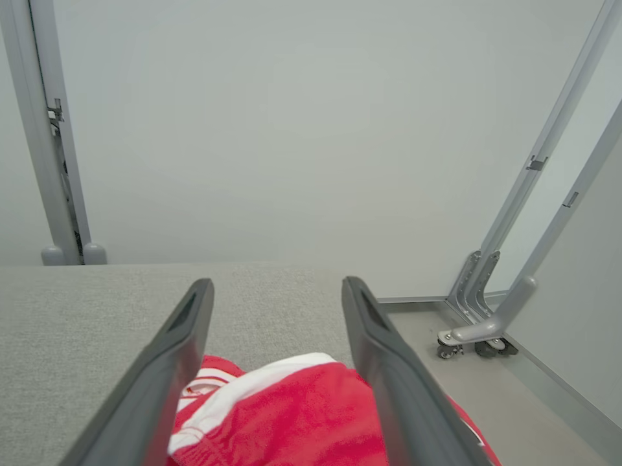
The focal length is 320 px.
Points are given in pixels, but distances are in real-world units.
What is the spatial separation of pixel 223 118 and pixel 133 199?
0.22 metres

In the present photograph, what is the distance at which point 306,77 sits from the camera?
0.53 m

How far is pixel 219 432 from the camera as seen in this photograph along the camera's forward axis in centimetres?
14.7

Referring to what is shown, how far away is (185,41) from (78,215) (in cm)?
34.8

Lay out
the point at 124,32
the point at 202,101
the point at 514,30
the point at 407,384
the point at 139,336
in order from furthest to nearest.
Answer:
the point at 514,30 → the point at 202,101 → the point at 124,32 → the point at 139,336 → the point at 407,384

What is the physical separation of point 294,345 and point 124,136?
16.80 inches

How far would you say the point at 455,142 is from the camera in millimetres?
686

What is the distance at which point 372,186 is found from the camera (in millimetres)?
681

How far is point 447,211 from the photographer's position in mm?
785

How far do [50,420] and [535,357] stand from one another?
3.105ft

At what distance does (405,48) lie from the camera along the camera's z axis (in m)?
0.55

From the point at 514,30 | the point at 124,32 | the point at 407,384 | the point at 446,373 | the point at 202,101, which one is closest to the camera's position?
the point at 407,384

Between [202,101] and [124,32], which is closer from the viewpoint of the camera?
[124,32]

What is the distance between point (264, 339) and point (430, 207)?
1.918 feet

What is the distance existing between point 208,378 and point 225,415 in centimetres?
6.2

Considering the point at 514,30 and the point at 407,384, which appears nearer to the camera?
the point at 407,384

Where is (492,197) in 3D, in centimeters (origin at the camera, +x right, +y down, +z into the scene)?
(42.1, -8.3, 80.1)

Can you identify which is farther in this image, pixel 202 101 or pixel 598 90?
pixel 598 90

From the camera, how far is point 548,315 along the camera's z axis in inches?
30.31

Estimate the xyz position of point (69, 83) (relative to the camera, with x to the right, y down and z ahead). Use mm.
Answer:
(-349, -217, 418)

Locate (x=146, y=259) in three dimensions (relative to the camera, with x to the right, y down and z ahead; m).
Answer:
(-0.329, 0.054, 0.609)

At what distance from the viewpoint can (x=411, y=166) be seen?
685 mm

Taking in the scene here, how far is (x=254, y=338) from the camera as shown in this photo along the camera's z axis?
29.0 centimetres
